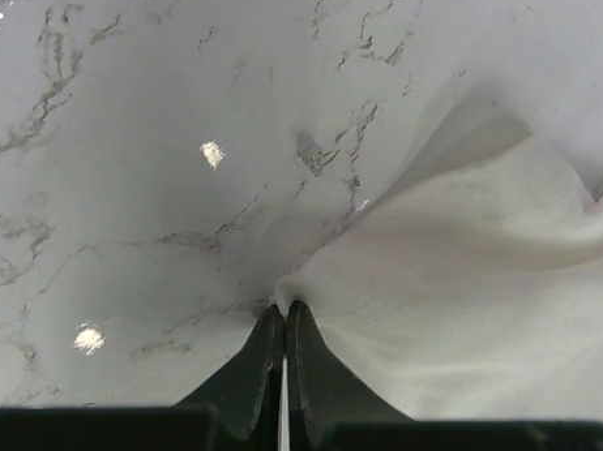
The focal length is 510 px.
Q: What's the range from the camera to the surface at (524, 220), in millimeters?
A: 158 mm
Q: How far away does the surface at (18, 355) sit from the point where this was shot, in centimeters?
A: 12.6 cm
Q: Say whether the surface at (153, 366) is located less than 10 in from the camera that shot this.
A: Yes
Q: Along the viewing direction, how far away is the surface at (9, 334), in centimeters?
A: 12.3 cm
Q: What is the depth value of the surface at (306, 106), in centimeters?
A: 12.8 cm
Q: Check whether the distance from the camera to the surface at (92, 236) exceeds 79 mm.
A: Yes
